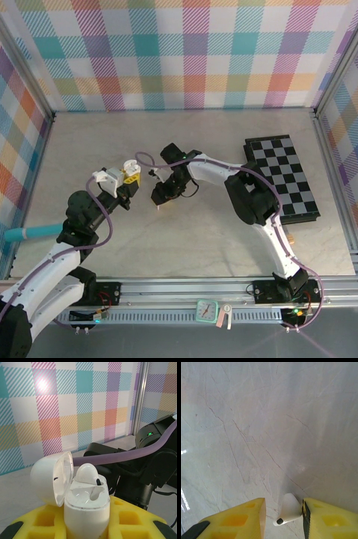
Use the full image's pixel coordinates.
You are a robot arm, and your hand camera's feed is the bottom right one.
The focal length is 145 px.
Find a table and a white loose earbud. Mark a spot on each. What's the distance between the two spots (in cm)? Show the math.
Table: pixel (276, 417), depth ≈ 9.7 cm
White loose earbud: pixel (290, 506), depth ≈ 9.2 cm
Gap across the image ≈ 5.9 cm
Depth gap = 9.7 − 9.2 = 0.5 cm
Total distance = √(gap across the image² + depth gap²) = √(5.9² + 0.5²) = 5.9 cm
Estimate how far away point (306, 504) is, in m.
0.080
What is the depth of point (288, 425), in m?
0.093
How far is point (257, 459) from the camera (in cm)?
11.4
